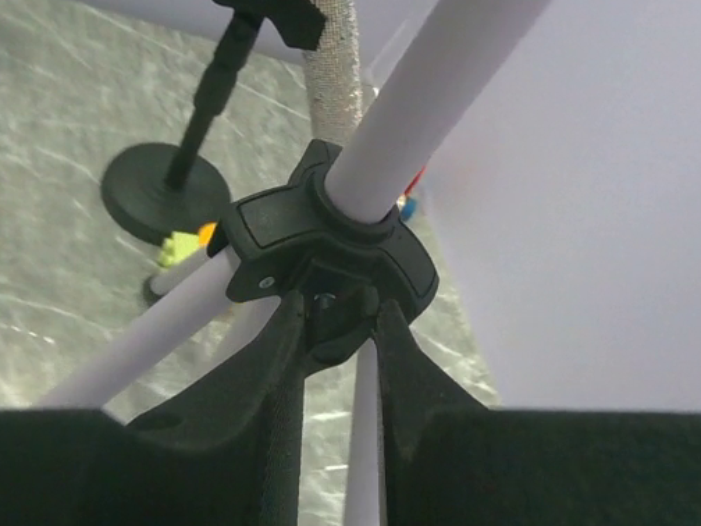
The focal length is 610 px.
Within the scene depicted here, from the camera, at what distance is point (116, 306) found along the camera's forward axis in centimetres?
44.2

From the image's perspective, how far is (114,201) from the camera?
19.04 inches

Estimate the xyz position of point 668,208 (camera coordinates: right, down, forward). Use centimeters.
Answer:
(24.7, -4.3, 45.9)

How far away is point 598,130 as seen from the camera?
524 millimetres

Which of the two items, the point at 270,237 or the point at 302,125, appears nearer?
the point at 270,237

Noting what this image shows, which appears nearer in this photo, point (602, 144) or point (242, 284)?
point (242, 284)

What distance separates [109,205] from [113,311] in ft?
0.32

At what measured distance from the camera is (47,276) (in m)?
0.43

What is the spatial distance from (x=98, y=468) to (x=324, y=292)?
0.13 m

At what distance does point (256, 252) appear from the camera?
0.488 feet

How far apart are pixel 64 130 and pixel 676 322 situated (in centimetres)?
51.7

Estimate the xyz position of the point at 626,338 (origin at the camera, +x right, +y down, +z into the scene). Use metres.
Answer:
(0.219, 0.060, 0.476)

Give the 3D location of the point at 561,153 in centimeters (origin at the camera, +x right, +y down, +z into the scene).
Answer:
(19.7, -10.2, 55.4)

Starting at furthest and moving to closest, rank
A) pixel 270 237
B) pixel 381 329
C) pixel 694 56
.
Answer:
pixel 694 56 → pixel 270 237 → pixel 381 329

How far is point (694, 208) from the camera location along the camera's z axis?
442 mm

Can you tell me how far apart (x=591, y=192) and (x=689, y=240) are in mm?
100

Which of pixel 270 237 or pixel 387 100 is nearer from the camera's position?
pixel 387 100

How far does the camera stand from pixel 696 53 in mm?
455

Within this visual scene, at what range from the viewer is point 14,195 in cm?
45.6

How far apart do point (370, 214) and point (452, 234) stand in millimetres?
521

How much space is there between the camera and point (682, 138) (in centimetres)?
45.6

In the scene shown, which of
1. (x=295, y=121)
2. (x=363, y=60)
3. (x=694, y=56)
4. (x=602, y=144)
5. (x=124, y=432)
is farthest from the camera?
(x=363, y=60)
